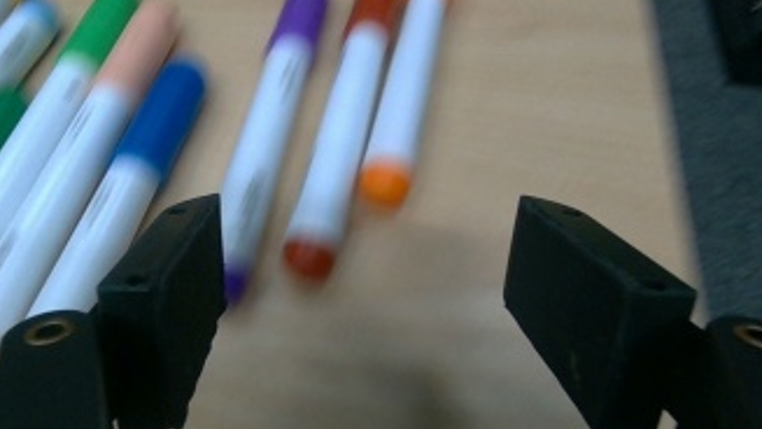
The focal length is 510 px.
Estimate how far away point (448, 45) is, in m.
0.190
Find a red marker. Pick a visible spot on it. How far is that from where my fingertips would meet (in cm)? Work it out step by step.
Where the fingertips would meet: at (356, 239), depth ≈ 11.2 cm
Red marker: at (343, 124), depth ≈ 15.7 cm
Ahead = object depth - fingertip depth = 15.7 - 11.2 = 4.5 cm
Right of the fingertips ≈ 0.0 cm
Down from the fingertips ≈ -3.3 cm
Total distance = sqrt(ahead^2 + right^2 + down^2) = sqrt(4.5^2 + 0.0^2 + (-3.3)^2) = 5.6 cm
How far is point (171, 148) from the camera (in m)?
0.155
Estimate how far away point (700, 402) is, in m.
0.064
